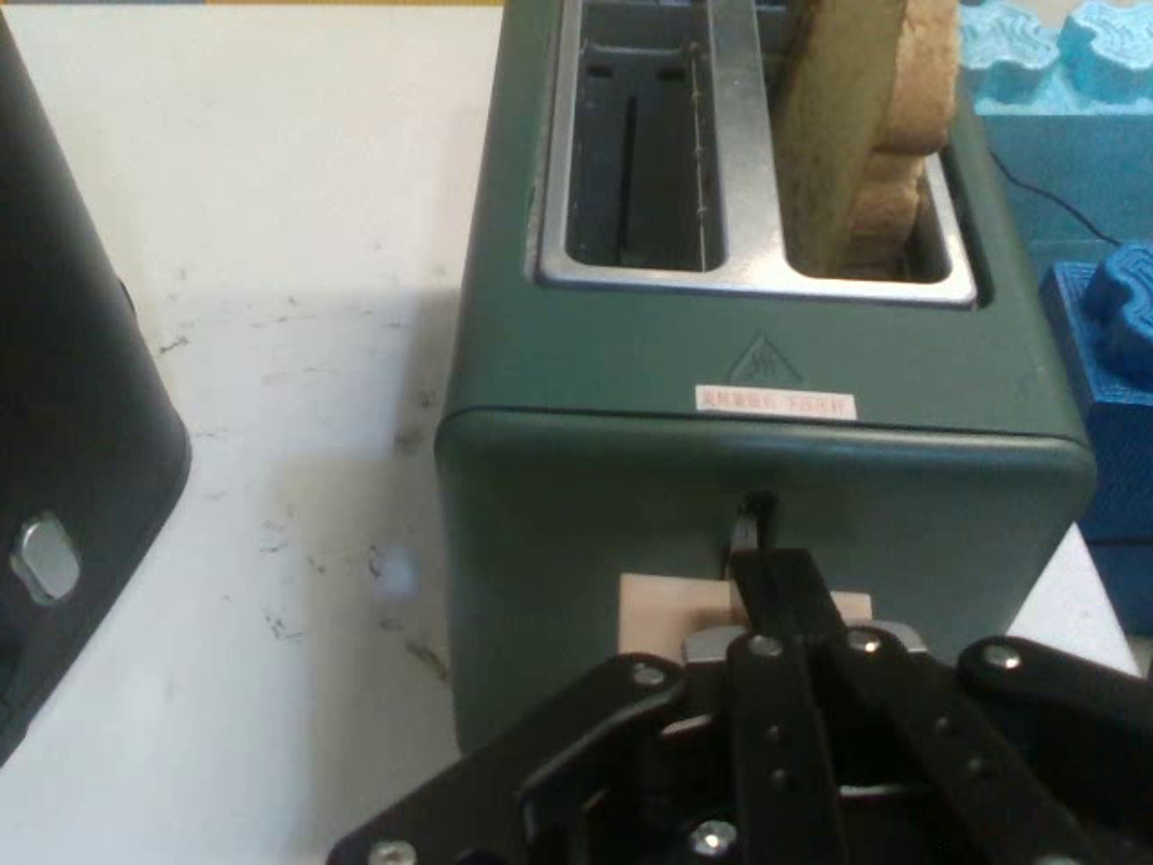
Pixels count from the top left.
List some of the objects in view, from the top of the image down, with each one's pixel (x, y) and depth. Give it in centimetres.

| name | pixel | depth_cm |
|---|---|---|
| bread slice | [865, 92] | 25.1 |
| dark blue plastic block | [1101, 318] | 79.3 |
| green toaster | [642, 359] | 21.0 |

